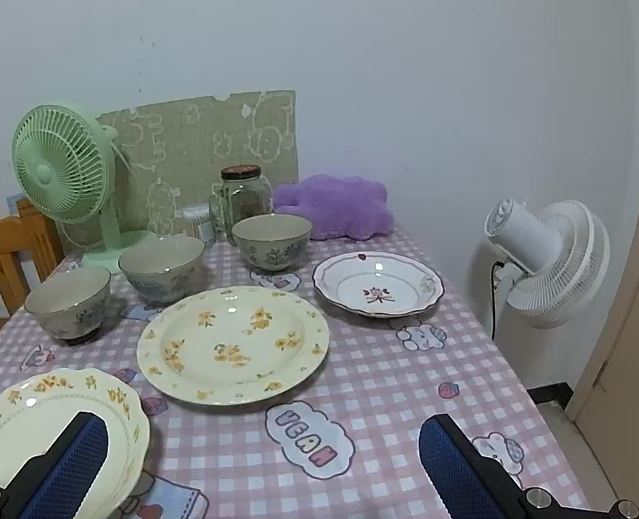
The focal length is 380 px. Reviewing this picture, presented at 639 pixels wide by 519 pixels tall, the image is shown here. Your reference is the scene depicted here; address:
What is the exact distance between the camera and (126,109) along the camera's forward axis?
636 mm

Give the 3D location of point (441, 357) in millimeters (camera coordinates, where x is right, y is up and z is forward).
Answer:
(141, -106, 402)

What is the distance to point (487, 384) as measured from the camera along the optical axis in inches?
14.16

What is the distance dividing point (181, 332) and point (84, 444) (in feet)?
1.131

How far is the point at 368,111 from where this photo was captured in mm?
715

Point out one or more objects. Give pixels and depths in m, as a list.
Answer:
- round cream plate (232, 342): 0.415 m
- checked table (387, 415): 0.326 m
- white plate (379, 291): 0.523 m
- white fan (549, 263): 0.662 m
- scalloped cream plate (45, 428): 0.266 m

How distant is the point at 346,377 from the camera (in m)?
0.371

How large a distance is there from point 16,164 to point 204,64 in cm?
38.8

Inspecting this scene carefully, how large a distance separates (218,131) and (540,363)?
3.992 ft

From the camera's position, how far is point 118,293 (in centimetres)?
52.7

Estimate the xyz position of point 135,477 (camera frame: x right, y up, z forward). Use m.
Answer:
(-0.129, -0.155, 0.213)

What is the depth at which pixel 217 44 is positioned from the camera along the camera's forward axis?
2.022ft

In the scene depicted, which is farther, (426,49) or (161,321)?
(426,49)

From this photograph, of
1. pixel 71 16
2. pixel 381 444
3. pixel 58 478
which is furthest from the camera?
pixel 71 16

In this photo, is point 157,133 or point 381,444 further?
point 157,133

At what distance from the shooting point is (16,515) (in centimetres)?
4.5

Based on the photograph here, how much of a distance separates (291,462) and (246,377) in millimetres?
107

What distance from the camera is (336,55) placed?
2.163ft
